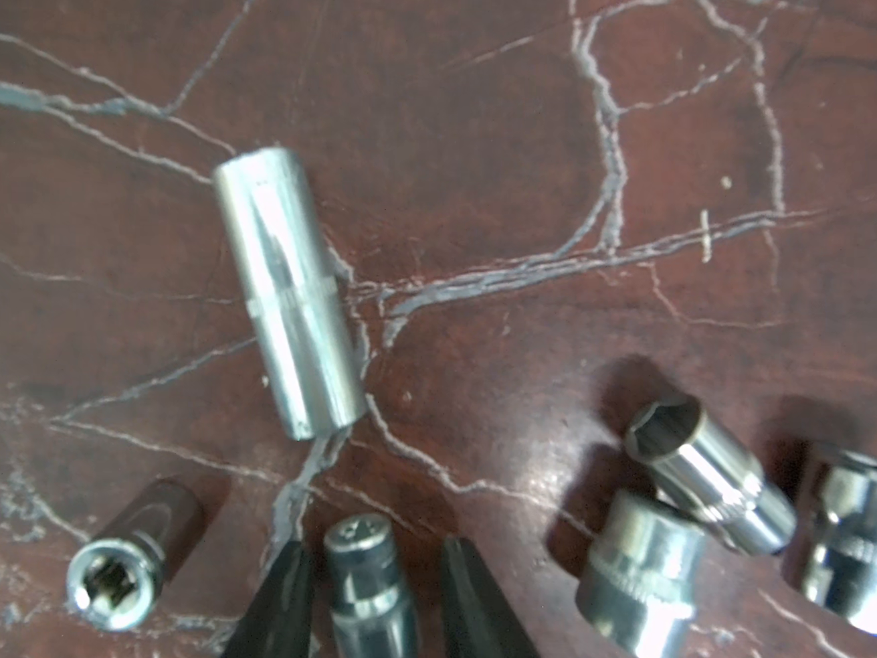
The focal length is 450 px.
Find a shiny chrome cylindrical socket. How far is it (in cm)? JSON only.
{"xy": [261, 186], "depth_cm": 7.7}
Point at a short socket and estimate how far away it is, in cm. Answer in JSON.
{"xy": [123, 565], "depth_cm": 8.2}
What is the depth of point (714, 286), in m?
0.09
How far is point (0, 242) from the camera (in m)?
0.10
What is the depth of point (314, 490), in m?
0.10
